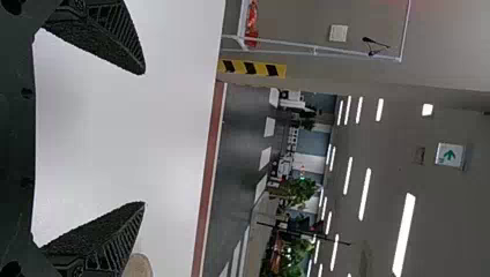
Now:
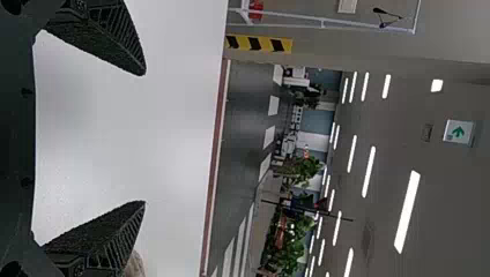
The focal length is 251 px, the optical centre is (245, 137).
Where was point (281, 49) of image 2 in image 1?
[275, 73]
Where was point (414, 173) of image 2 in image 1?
[409, 196]
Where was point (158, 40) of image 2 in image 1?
[154, 74]
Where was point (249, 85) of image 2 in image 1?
[245, 107]
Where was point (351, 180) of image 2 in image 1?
[348, 202]
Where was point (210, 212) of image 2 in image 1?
[204, 235]
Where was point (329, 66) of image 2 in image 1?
[324, 91]
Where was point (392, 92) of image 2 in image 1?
[385, 116]
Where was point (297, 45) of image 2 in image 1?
[291, 70]
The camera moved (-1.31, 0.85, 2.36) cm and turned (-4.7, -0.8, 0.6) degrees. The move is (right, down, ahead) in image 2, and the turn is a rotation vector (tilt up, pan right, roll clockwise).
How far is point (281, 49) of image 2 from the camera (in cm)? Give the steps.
Match in image 1: (275, 73)
Lens distortion: small
With the camera's turn undone = (275, 73) rotated by (4.7, 0.8, -0.6) degrees = (279, 50)
Parallax in x = 279 − 281 = -2 px, too small to triangulate
Depth ≈ 199.7 cm
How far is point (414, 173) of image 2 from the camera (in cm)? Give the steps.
Match in image 1: (409, 196)
Lens distortion: small
With the camera's turn undone = (409, 196) rotated by (4.7, 0.8, -0.6) degrees = (412, 173)
Parallax in x = 412 − 414 = -2 px, too small to triangulate
Depth ≈ 360.8 cm
